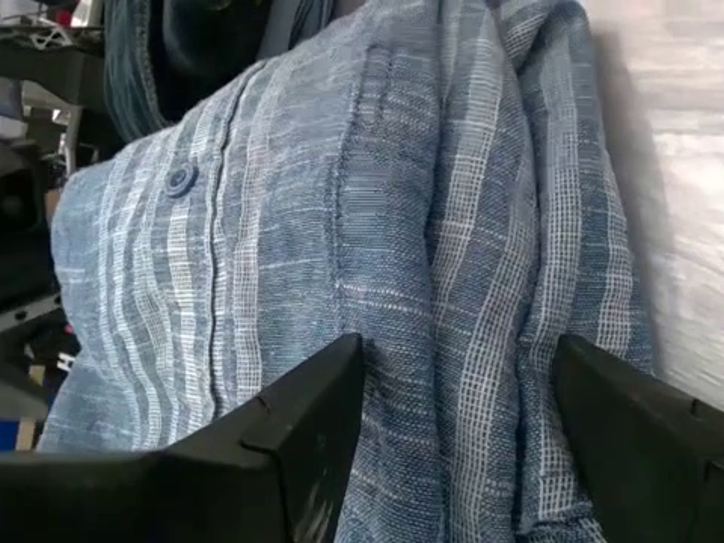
- How far is it from the fingertips to the cloth at x=374, y=196? Answer in metres. Tell me briefly.
- About 0.04 metres.
